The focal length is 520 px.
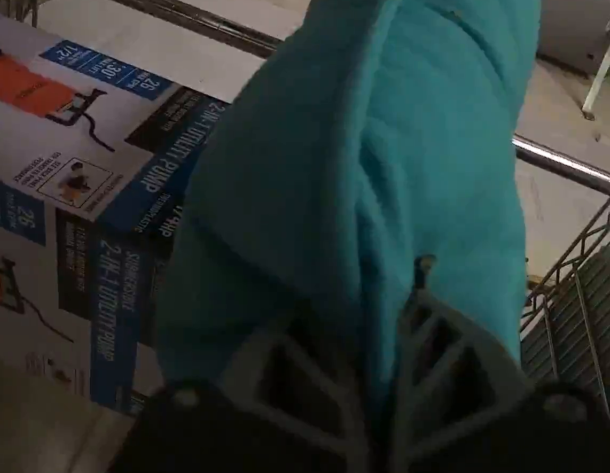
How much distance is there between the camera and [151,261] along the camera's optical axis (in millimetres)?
364

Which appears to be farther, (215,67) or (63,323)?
(215,67)

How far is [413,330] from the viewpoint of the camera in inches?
3.98

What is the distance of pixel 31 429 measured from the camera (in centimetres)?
68.4

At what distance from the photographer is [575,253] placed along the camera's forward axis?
4.165ft

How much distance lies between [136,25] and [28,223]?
1321mm

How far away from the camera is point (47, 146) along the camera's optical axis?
0.390m

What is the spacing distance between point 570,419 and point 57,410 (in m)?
0.764

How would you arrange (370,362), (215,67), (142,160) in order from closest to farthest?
(370,362)
(142,160)
(215,67)

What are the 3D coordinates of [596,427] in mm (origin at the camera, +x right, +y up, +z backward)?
(40, -28, -70)

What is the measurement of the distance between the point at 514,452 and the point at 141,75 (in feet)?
1.626

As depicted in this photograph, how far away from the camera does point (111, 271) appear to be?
0.382 metres

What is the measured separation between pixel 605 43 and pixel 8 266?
2232 millimetres

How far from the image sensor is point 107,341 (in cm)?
43.9

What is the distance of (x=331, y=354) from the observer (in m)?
0.098

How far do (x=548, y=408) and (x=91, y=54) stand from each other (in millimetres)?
522

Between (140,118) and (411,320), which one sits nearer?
(411,320)

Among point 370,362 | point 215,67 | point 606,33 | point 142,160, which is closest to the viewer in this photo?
point 370,362

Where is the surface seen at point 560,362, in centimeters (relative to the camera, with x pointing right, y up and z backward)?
(30.8, -16.1, -61.3)

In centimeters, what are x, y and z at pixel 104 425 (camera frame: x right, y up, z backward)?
(-26.6, -25.2, -71.6)

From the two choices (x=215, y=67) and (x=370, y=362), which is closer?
(x=370, y=362)

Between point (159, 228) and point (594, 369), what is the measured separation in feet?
1.558

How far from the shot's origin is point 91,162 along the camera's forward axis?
393 mm
